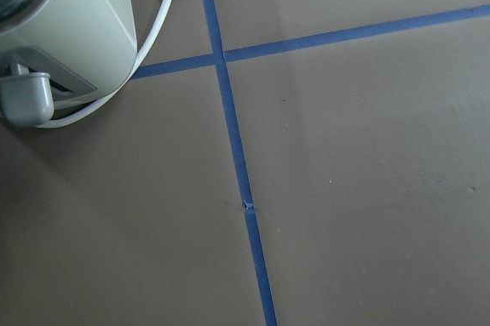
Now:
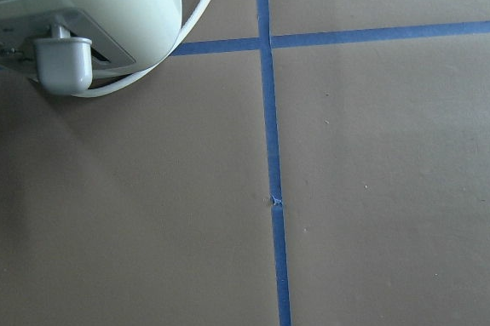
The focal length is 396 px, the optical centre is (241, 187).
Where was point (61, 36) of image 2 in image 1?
[20, 73]
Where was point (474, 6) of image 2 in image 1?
[407, 4]
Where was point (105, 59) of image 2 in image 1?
[66, 89]
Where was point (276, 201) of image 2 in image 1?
[248, 205]
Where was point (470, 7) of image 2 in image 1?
[404, 5]
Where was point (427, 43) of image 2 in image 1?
[369, 42]
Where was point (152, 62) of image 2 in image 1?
[112, 87]
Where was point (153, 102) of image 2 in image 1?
[119, 125]
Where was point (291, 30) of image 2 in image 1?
[241, 43]
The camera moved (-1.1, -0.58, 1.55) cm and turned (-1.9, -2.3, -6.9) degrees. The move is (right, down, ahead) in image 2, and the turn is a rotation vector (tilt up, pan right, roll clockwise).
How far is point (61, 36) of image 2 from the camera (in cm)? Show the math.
Same point in image 1: (20, 73)
Lens distortion: small
Corrected for the turn = (20, 73) rotated by (1.9, 2.3, 6.9) degrees = (54, 37)
Disparity in x = 54 − 61 = -7 px, too small to triangulate
Estimated depth ≈ 19.3 cm
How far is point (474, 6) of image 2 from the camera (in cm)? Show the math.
Same point in image 1: (407, 4)
Lens distortion: small
Corrected for the turn = (407, 4) rotated by (1.9, 2.3, 6.9) degrees = (451, 7)
Disparity in x = 451 − 474 = -23 px
Pixels from centre = 451 − 241 = 210 px
Depth = (focal length × move right − pixels from centre × move ahead) ÷ disparity = (396 × (-1.1) − 210 × 1.55) ÷ (-23) = (-435.6 − 325.5) ÷ (-23) = -761.1 ÷ (-23) = 33.1 cm
